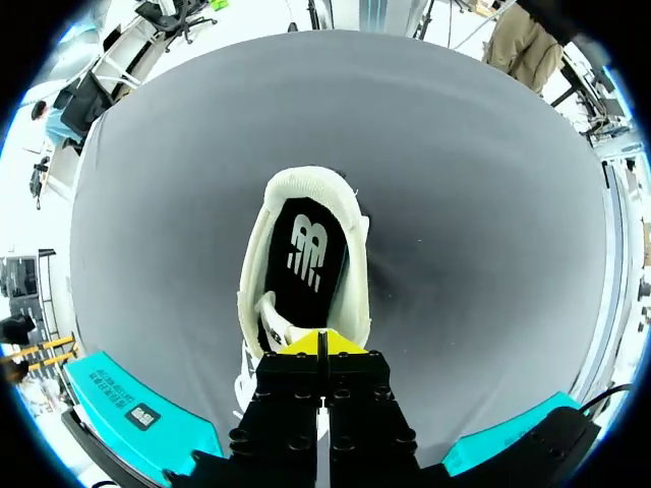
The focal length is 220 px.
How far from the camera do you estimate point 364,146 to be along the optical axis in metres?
0.208

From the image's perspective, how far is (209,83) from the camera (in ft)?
0.751

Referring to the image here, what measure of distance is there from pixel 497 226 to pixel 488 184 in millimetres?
52

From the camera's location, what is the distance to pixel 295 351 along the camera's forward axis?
0.293 feet

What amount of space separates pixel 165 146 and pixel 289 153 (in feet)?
0.691

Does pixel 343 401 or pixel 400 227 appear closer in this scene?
pixel 343 401

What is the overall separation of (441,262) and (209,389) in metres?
0.340

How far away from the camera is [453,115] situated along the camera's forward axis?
19.8 centimetres

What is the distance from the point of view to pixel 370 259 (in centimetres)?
20.7

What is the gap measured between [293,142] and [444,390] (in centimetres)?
35.1

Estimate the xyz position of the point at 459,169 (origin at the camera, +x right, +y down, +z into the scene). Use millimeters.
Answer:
(156, -92, 199)

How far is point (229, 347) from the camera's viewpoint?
0.220 metres

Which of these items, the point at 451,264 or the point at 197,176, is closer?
the point at 451,264

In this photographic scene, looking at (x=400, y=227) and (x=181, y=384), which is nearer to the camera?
(x=400, y=227)

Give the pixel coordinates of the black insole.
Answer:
[306,259]

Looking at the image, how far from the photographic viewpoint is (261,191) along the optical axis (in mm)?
217

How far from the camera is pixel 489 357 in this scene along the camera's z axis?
0.192 metres

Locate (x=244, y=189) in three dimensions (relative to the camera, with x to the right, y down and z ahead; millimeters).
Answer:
(-87, -66, 219)
